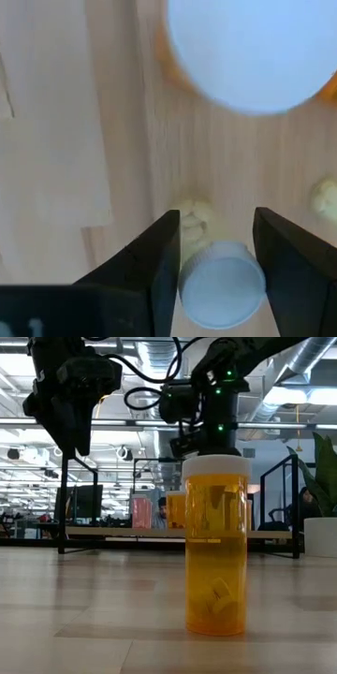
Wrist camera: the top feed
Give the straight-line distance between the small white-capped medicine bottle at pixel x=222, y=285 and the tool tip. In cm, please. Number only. 2.7
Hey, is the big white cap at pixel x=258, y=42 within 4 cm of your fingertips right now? No.
